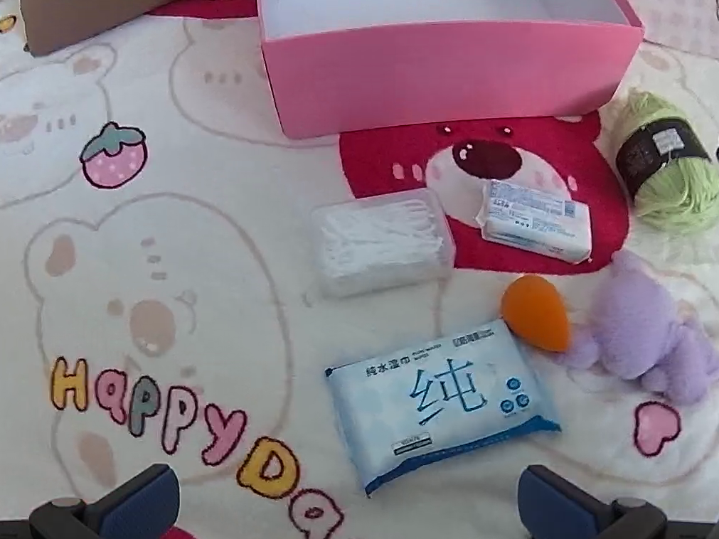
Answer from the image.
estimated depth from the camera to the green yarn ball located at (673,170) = 0.310 metres
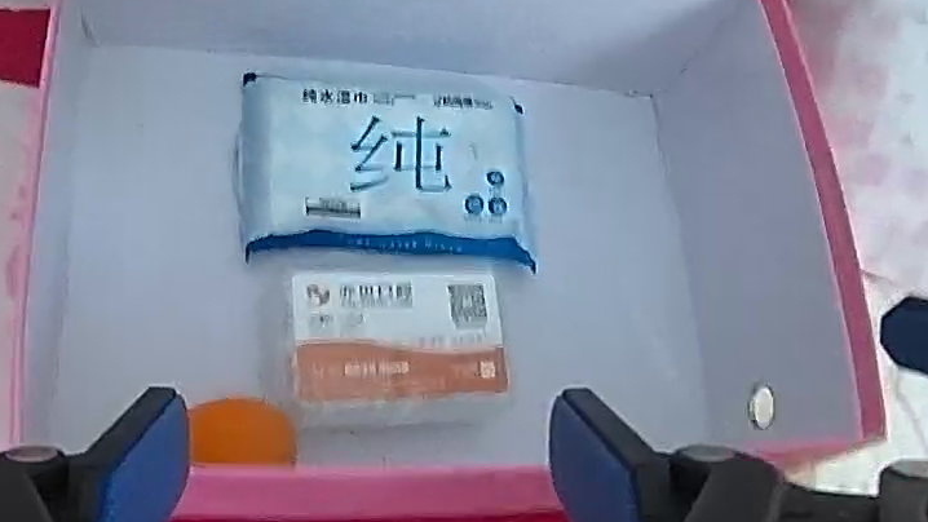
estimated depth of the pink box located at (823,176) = 0.340 metres
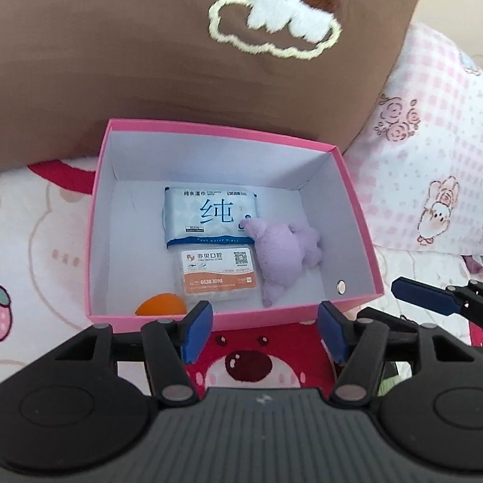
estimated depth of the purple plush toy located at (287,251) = 0.348 metres
